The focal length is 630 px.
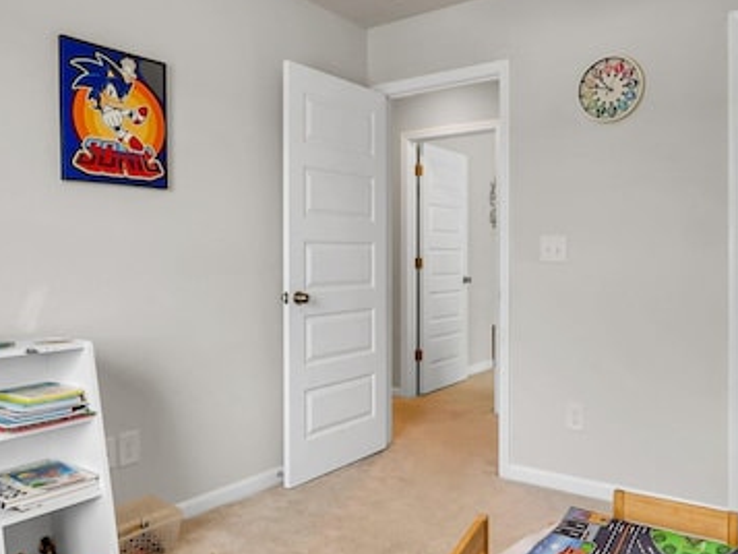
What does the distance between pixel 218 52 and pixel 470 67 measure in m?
1.30

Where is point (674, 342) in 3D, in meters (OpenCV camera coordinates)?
(1.37, 0.29, 2.72)

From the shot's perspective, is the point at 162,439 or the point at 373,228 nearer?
the point at 162,439

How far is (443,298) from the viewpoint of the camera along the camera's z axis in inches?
211

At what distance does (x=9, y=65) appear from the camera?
221cm

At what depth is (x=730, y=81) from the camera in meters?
2.53

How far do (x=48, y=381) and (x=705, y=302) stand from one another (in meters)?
2.60

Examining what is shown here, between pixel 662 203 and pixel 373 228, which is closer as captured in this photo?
pixel 662 203

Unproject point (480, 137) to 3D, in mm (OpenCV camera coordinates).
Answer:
(1057, -1310, 5769)

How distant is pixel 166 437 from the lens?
2758mm

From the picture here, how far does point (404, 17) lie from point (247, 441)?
247 cm

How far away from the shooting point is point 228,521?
9.16ft

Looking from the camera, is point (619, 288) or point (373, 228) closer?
point (619, 288)

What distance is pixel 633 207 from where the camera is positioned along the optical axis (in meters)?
2.81

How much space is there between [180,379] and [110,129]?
109cm

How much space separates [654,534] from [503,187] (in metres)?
2.19

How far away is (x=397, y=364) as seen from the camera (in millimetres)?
5186

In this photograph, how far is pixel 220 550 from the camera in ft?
8.28

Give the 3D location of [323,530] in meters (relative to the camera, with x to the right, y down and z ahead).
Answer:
(-0.18, 1.05, 2.68)

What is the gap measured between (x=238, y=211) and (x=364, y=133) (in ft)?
2.97

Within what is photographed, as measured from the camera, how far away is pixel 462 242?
5.59 meters
